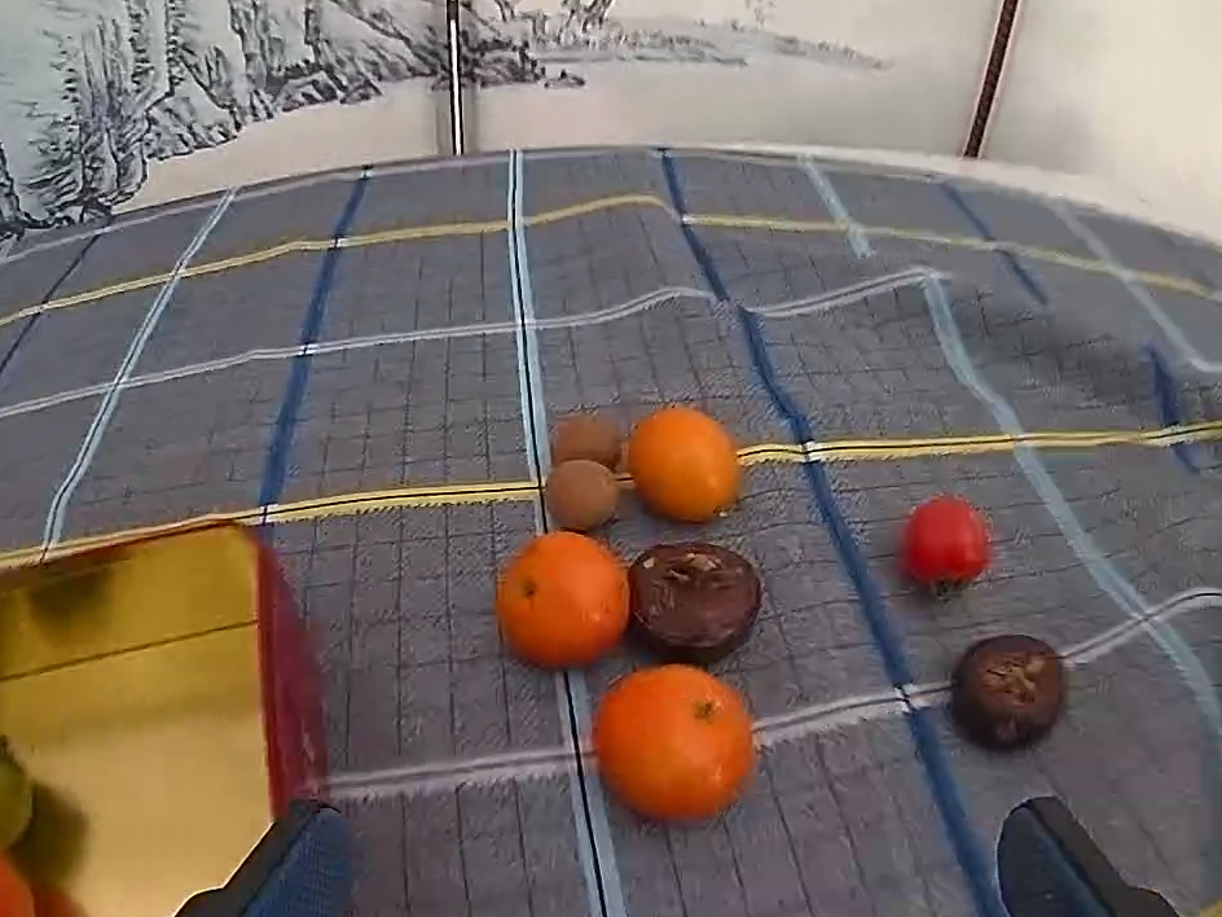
Question: In which direction, leftward or rightward from the camera, would a sideways sweep of the red tomato at (944,548) bring it into contact with the tangerine at (671,729)?
Answer: leftward

Question: Suppose the image is a map with north at the top. Is the tangerine at (671,729) north of the red tomato at (944,548)?
Answer: no

Question: Viewed from the camera, which direction does the red tomato at (944,548) move if it trades places with the tangerine at (671,729): right or left?
Answer: left

